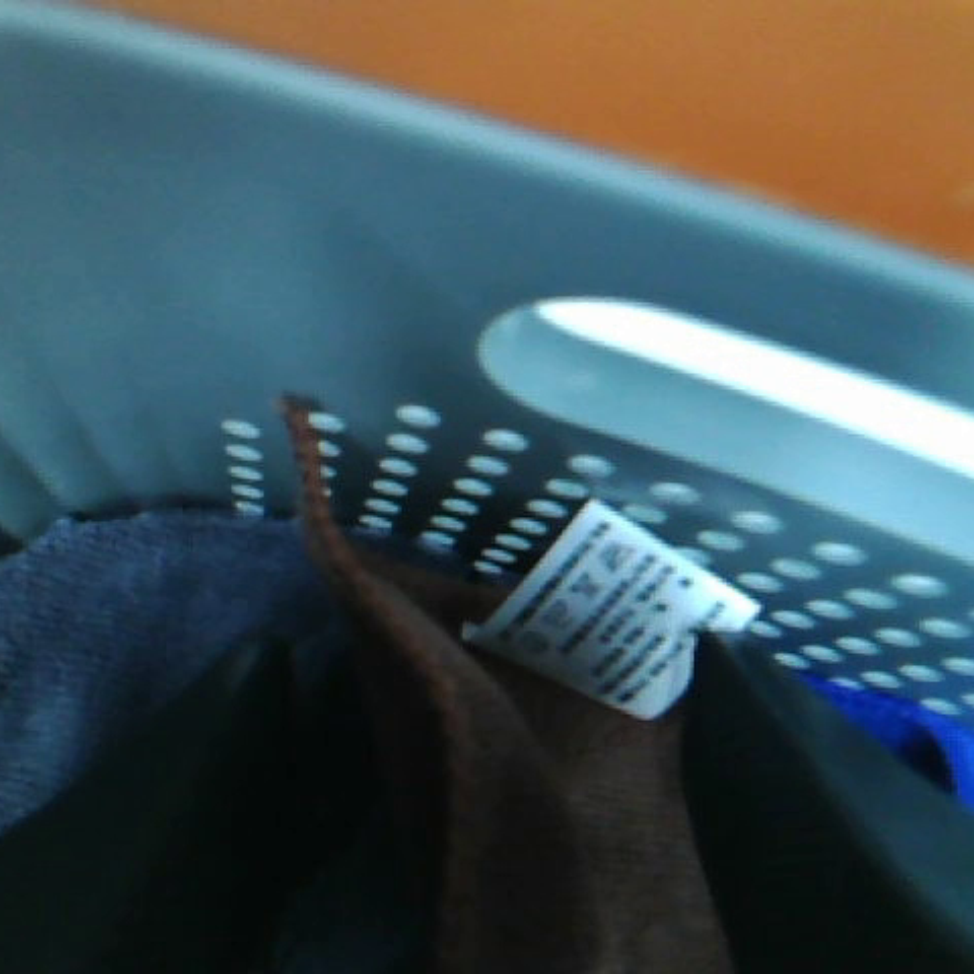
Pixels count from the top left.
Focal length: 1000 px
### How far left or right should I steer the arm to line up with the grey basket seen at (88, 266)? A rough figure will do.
Left 0.04 m.

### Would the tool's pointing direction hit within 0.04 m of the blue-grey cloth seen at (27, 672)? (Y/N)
N.

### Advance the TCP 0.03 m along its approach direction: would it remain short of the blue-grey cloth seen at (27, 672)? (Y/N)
N.

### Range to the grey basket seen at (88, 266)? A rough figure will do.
0.09 m.

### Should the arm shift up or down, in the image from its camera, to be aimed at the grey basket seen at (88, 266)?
Up.

